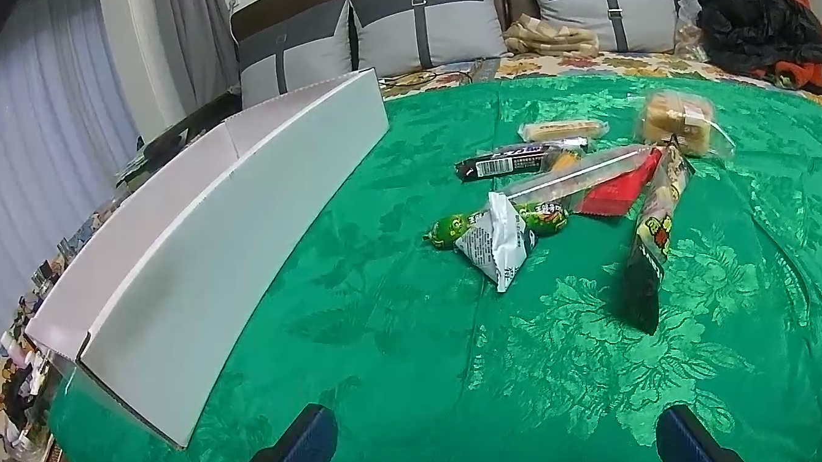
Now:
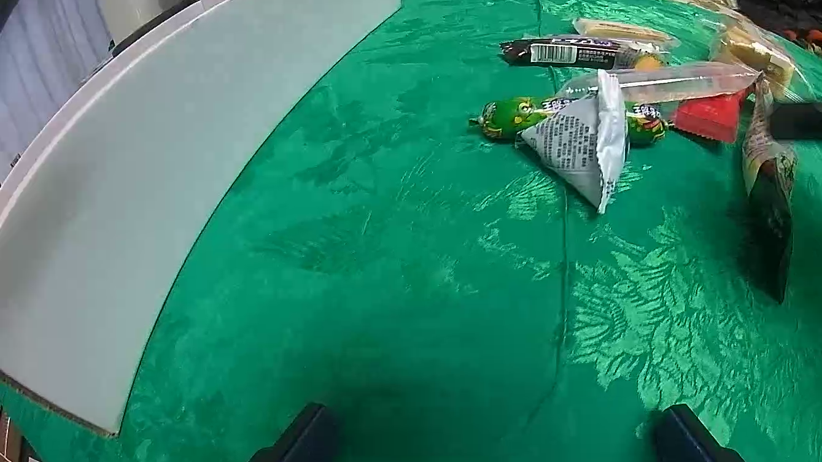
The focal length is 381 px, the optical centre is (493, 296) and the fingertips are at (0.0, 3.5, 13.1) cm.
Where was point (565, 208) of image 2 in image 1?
[481, 292]
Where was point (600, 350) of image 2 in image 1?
[492, 380]
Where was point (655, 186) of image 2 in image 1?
[554, 264]
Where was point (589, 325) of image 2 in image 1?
[486, 366]
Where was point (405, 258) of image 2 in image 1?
[378, 333]
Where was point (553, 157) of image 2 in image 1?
[473, 257]
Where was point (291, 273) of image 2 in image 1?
[309, 345]
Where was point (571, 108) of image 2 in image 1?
[480, 221]
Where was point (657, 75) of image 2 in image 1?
[565, 172]
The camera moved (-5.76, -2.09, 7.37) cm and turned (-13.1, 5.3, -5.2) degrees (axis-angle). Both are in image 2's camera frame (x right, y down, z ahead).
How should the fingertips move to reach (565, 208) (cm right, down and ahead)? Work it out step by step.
In image 1: (481, 292)
Lens distortion: small
Corrected for the turn = (481, 292) rotated by (13.1, -5.3, 5.2) degrees = (449, 200)
Shift in x = 449 - 565 = -116 px
Pixels from centre = 449 - 493 = -44 px
Depth = (focal length * move right - pixels from centre * move ahead) / shift = (381 * (-5.76) - (-44) * 7.37) / (-116) = (-2194.56 - (-324.28)) / (-116) = -1870.28 / (-116) = 16.1 cm
Right of the camera ≈ 3.1 cm
Down from the camera ≈ -3.9 cm
Offset = (right, down, depth) - fingertips = (3.1, -3.9, 16.1) - (0.0, 3.5, 13.1) = (3.1, -7.4, 3.0) cm
Between the fingers? no
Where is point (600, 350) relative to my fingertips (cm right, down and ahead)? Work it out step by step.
In image 1: (492, 380)
Lens distortion: small
Corrected for the turn = (492, 380) rotated by (13.1, -5.3, 5.2) degrees = (453, 290)
Shift in x = 453 - 600 = -147 px
Pixels from centre = 453 - 493 = -40 px
Depth = (focal length * move right - pixels from centre * move ahead) / shift = (381 * (-5.76) - (-40) * 7.37) / (-147) = (-2194.56 - (-294.8)) / (-147) = -1899.76 / (-147) = 12.9 cm
Right of the camera = (x - centre x) * depth / focal length = (600 - 493) * 12.9 / 381 = 3.6 cm
Down from the camera = (y - centre y) * depth / focal length = (350 - 296) * 12.9 / 381 = 1.8 cm
Offset = (right, down, depth) - fingertips = (3.6, 1.8, 12.9) - (0.0, 3.5, 13.1) = (3.6, -1.7, -0.2) cm
Between the fingers? maybe
